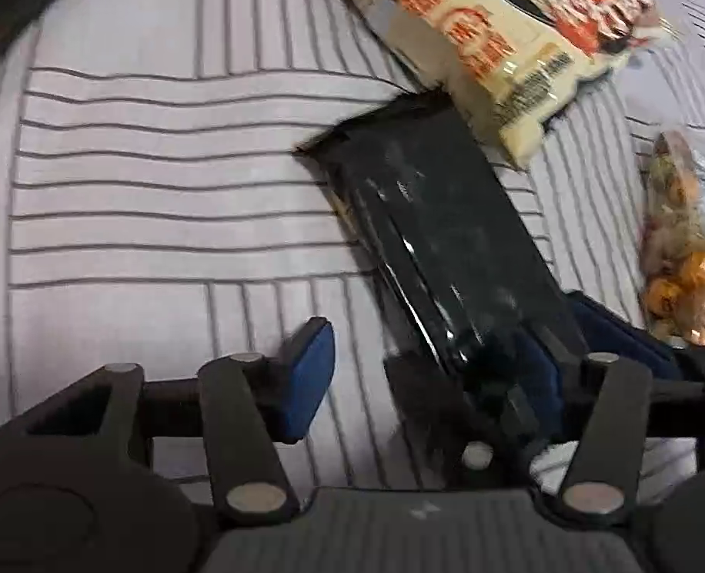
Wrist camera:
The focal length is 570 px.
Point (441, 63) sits 7.7 in from the camera.
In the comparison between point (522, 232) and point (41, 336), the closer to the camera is point (41, 336).
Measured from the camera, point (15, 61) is 6.1 in away.
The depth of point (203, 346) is 6.1 in.
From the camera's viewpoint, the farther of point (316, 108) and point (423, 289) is point (316, 108).
